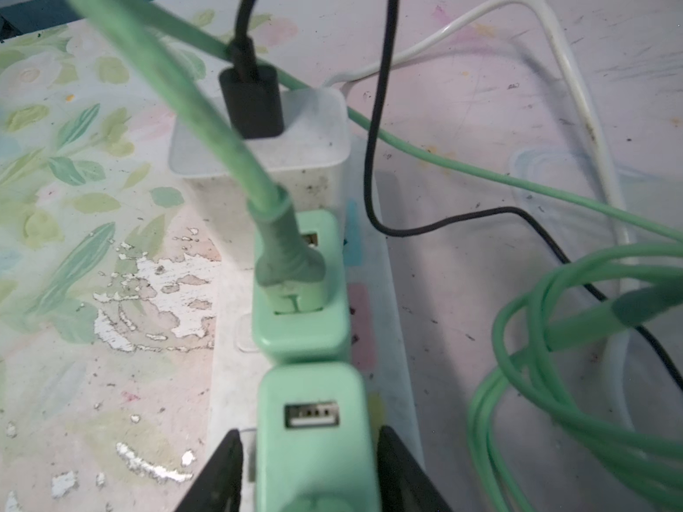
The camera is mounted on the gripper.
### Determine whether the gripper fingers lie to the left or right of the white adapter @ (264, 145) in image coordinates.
right

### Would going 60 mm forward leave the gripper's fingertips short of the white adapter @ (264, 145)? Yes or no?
no

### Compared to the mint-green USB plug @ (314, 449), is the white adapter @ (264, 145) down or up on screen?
up

